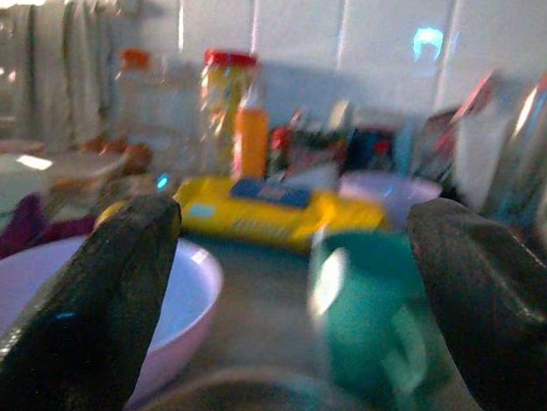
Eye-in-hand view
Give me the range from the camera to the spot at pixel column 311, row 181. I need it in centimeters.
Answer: 53.9 cm
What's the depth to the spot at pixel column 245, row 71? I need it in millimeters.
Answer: 634 mm
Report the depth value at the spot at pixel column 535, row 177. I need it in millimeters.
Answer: 503 mm
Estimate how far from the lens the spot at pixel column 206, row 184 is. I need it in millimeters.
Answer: 410 mm
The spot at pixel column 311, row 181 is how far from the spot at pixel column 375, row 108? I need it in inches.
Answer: 7.2 in
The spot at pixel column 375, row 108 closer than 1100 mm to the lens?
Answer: yes
